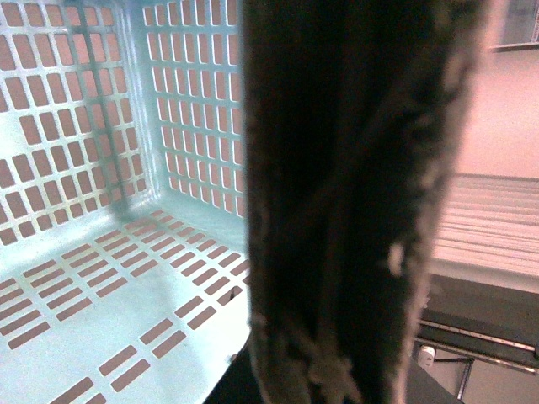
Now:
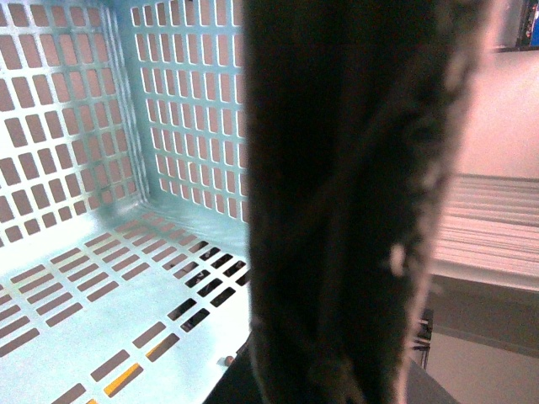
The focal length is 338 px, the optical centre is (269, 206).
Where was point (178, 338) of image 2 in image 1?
[184, 335]
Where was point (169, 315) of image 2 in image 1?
[176, 312]
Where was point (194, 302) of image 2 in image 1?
[201, 300]
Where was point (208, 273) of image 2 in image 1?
[215, 271]
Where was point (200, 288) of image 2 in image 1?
[207, 286]
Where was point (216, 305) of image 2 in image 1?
[223, 304]
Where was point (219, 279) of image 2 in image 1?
[226, 277]
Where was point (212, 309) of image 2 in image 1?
[219, 307]
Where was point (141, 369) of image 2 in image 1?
[148, 365]
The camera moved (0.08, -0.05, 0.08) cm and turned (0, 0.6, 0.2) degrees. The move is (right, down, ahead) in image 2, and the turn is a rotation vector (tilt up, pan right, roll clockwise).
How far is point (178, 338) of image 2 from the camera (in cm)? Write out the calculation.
Same point in image 1: (184, 335)
Lens distortion: small
With the camera's turn undone = (184, 335) rotated by (0, -0.6, -0.2) degrees = (181, 336)
Parallax in x = 181 - 178 = 3 px, too small to triangulate
Depth by eye ≈ 23.6 cm
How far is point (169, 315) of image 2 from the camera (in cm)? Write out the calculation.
Same point in image 1: (176, 312)
Lens distortion: small
With the camera's turn undone = (176, 312) rotated by (0, -0.6, -0.2) degrees = (173, 313)
Parallax in x = 173 - 169 = 4 px, too small to triangulate
Depth by eye ≈ 25.1 cm
